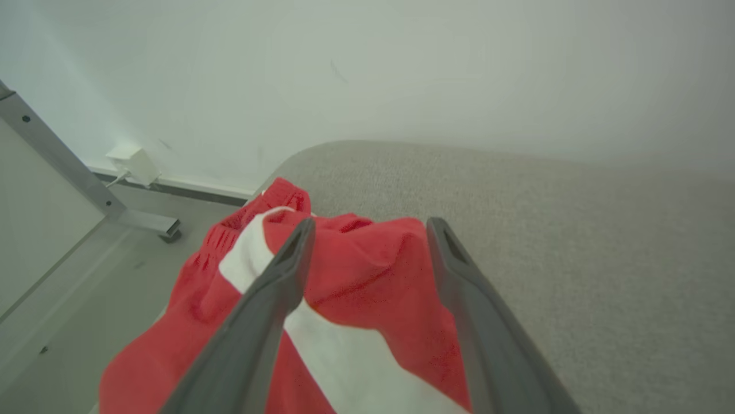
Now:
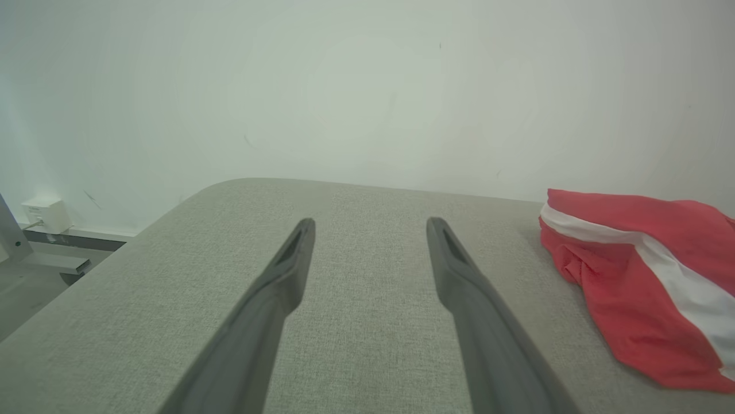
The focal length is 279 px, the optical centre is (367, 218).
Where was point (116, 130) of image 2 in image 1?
[174, 63]
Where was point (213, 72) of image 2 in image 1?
out of view
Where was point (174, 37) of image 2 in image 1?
out of view
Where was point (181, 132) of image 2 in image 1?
[250, 62]
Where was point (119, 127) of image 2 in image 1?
[176, 59]
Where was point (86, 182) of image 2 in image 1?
[161, 129]
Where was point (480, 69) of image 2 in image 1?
out of view
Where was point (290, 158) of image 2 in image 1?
[405, 100]
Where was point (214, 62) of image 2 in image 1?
out of view
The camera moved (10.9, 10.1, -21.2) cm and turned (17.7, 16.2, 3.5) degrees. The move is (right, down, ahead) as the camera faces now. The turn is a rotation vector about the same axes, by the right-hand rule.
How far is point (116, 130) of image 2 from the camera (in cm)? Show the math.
Match in image 1: (174, 63)
Lens distortion: too large to triangulate
Depth: about 64.1 cm
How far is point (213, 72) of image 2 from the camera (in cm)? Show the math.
Match in image 1: out of view, so can't triangulate
Depth: about 57.7 cm
